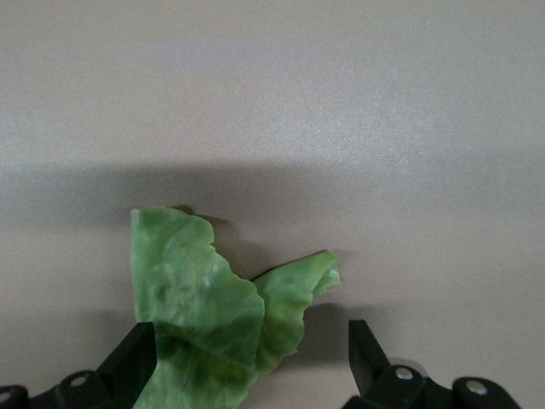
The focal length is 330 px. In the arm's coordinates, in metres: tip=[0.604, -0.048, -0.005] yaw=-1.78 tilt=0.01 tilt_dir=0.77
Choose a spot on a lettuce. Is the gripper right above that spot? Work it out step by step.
Lettuce: at (213, 316)
Going straight down, the gripper lands at: (252, 325)
Offset right in the picture ≈ -0.016 m
Offset up in the picture ≈ 0.013 m
Picture right, in the arm's axes = (cos(yaw), sin(yaw)) = (cos(-1.78), sin(-1.78)) = (-0.208, -0.978)
Picture up, in the arm's axes = (-sin(yaw), cos(yaw)) = (0.978, -0.208)
Move = offset right × picture right + offset up × picture up = -0.016 × (-0.208, -0.978) + 0.013 × (0.978, -0.208) = (0.016, 0.013) m
Goal = tip + move = (0.604, -0.048) + (0.016, 0.013) = (0.620, -0.035) m
Distance to move = √(0.016² + 0.013²) = 0.021 m
Lined up (within 0.02 m)? 0.021 ≥ 0.02, so no
